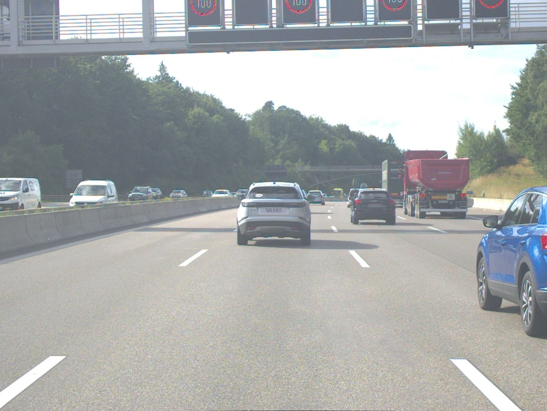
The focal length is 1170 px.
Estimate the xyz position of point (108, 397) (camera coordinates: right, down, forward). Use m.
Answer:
(-1.20, 1.39, 8.57)

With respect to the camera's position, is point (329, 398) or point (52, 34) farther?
point (52, 34)

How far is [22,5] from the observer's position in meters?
47.7

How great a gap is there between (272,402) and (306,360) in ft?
6.99

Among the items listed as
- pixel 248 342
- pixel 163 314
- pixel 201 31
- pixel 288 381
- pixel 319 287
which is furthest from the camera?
pixel 201 31

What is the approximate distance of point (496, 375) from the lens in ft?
31.3

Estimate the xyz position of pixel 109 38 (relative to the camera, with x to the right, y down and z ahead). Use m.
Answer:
(-6.67, -6.74, 47.84)

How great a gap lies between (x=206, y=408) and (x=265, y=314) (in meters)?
6.17

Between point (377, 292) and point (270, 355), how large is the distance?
21.6ft

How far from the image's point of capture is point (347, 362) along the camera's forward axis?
33.8ft

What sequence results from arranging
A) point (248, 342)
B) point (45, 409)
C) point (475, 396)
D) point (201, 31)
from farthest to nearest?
point (201, 31) → point (248, 342) → point (475, 396) → point (45, 409)

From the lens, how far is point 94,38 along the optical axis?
1888 inches

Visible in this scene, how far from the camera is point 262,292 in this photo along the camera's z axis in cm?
1693

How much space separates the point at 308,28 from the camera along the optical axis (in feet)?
153

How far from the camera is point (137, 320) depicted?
43.6 feet

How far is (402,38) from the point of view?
152 ft

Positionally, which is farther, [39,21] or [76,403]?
[39,21]

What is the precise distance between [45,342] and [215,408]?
12.7ft

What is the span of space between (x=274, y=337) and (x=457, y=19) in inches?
1432

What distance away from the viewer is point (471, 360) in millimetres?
10331

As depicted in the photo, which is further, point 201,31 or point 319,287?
point 201,31

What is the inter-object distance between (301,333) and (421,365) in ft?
7.66

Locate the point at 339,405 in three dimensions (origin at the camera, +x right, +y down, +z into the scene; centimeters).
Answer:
(47, 140, 826)
